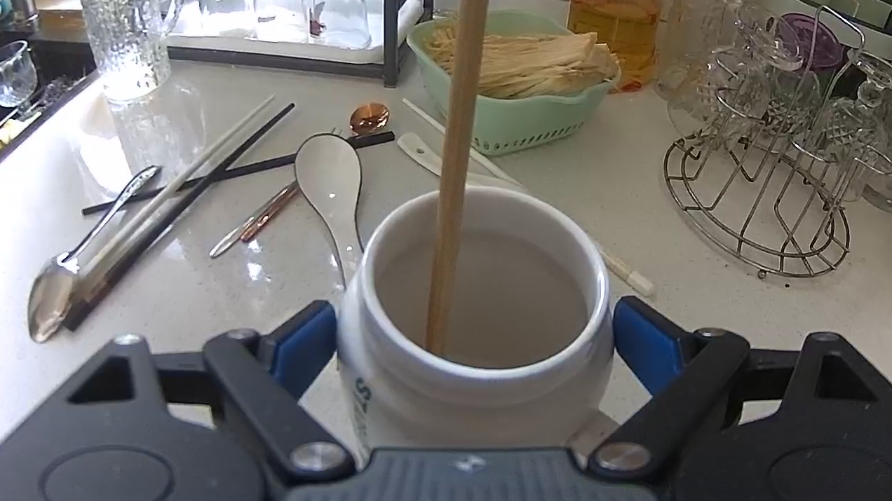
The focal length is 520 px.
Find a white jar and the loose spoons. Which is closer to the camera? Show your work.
White jar: at (475, 310), depth ~ 14.9 cm
Loose spoons: at (328, 177), depth ~ 32.8 cm
Depths: 14.9 < 32.8
Closer to the camera: white jar
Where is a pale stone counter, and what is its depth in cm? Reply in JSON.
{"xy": [605, 142], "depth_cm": 40.7}
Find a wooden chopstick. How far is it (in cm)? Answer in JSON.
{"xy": [461, 114], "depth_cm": 11.0}
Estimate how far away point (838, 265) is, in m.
0.313
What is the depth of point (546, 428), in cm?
10.0
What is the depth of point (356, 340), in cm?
10.7
